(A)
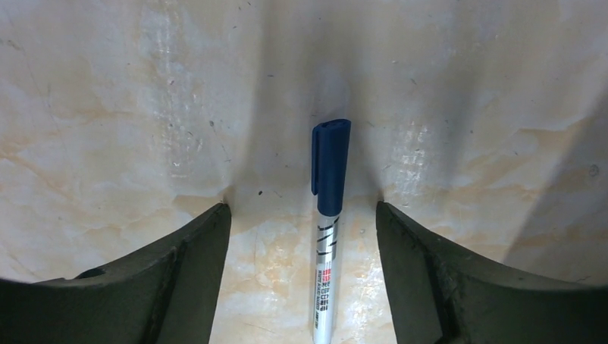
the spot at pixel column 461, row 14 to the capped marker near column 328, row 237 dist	10.0 centimeters
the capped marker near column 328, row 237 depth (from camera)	14.6 centimeters
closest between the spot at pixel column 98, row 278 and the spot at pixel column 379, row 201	the spot at pixel column 98, row 278
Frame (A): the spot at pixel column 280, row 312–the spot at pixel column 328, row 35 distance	14.9 centimeters
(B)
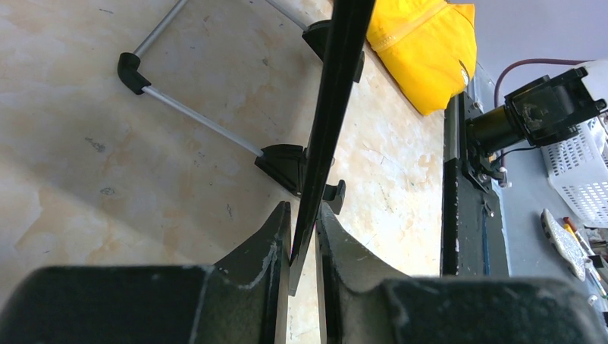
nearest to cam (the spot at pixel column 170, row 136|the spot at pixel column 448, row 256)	the spot at pixel column 170, row 136
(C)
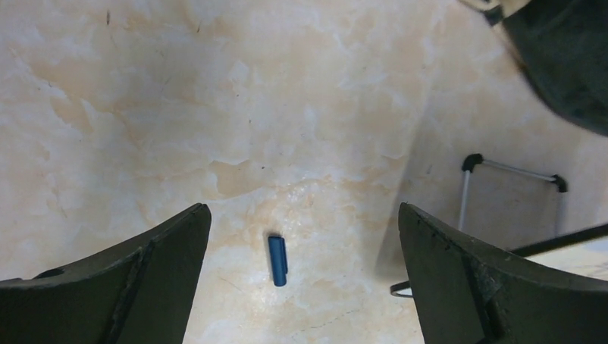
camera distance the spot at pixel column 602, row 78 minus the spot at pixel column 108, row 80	7.4 centimeters
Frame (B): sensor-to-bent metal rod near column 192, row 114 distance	20.8 centimeters
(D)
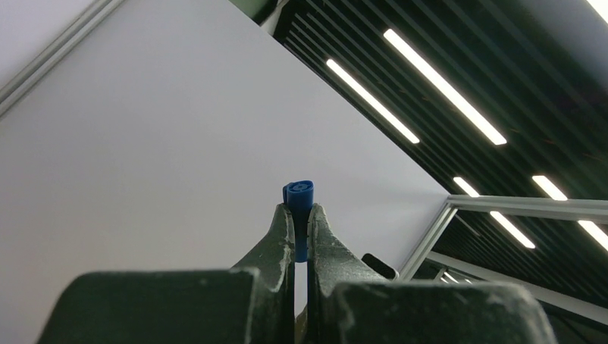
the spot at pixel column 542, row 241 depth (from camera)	322.6 centimeters
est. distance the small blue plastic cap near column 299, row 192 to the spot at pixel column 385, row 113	309.0 centimeters
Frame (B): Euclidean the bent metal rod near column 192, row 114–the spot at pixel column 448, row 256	30.6 centimeters
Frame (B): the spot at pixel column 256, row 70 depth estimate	26.3 centimeters
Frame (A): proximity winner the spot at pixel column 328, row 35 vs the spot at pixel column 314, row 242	the spot at pixel column 328, row 35
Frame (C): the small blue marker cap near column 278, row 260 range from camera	26.3 centimeters
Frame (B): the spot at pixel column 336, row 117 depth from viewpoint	7.2 centimeters
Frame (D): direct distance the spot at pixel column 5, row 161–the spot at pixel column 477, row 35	209.1 centimeters
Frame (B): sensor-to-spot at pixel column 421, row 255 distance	32.5 centimeters
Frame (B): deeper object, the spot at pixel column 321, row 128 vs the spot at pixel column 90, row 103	the spot at pixel column 90, row 103
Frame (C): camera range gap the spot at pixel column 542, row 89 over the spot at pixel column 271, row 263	7.8 centimeters
